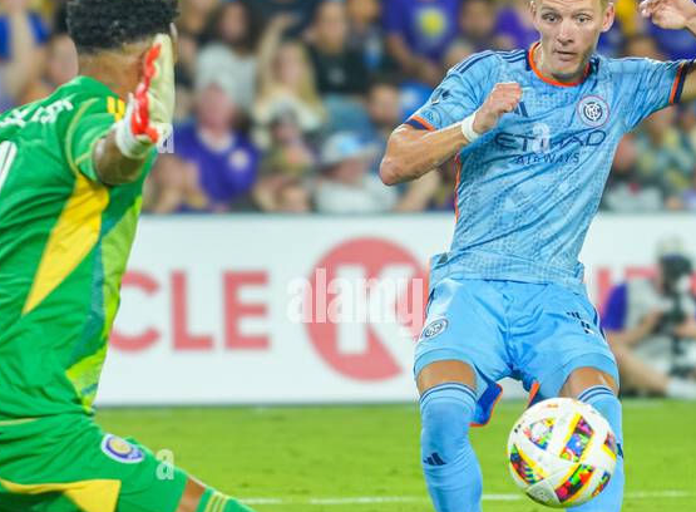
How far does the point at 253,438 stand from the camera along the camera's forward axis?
1675cm

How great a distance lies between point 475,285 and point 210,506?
2217 mm

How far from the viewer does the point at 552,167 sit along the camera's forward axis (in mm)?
9448

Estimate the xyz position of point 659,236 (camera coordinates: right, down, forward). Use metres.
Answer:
(2.25, -0.14, 19.08)

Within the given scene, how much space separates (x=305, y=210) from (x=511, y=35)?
358 centimetres

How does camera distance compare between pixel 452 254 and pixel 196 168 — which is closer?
pixel 452 254

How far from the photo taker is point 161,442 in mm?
16407

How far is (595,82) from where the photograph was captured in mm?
9562

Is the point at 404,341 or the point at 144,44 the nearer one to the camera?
the point at 144,44

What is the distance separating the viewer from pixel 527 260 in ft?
30.8

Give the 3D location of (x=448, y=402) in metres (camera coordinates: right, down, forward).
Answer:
(0.34, 0.50, 8.94)

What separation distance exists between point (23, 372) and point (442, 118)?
2396 millimetres

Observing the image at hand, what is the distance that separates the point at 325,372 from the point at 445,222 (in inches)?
53.7

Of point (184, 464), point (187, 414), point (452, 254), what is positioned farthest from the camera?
point (187, 414)

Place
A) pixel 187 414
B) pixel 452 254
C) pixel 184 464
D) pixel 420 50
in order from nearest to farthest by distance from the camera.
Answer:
pixel 452 254, pixel 184 464, pixel 187 414, pixel 420 50

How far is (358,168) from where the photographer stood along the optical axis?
2032 cm

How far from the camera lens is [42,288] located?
7.40 metres

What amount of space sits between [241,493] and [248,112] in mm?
7657

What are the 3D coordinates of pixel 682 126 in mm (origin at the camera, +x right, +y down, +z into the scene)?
(2674, -1035, 21083)

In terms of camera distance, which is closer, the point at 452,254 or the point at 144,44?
the point at 144,44

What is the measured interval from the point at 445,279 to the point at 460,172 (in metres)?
0.40

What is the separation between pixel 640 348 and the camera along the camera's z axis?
19139 millimetres

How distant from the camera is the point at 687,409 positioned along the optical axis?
61.0ft
